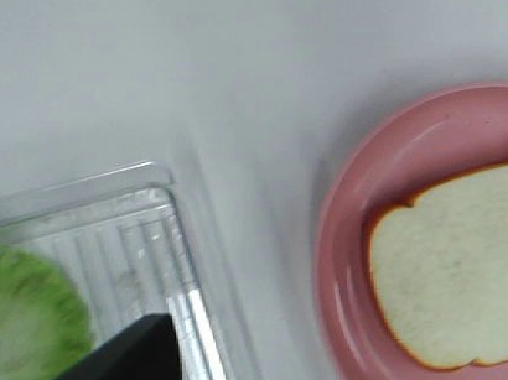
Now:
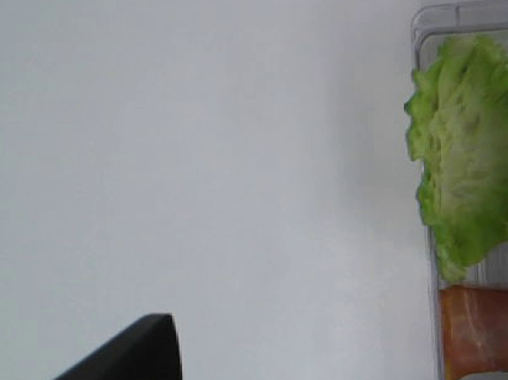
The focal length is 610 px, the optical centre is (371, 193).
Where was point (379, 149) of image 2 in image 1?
out of view
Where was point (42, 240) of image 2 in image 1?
out of view
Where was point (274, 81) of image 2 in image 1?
out of view
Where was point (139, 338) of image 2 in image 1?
on the gripper
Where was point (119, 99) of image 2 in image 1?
out of view
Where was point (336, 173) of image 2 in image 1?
out of view
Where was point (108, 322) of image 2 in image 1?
out of view
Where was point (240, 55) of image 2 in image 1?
out of view
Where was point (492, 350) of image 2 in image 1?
out of view
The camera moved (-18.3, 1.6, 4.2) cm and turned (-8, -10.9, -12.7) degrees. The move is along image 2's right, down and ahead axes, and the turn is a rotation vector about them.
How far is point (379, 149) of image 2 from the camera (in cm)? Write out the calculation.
In image 1: out of view, so can't triangulate
Depth ≈ 31.9 cm
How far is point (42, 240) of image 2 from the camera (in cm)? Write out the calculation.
In image 1: out of view, so can't triangulate
Depth ≈ 33.5 cm
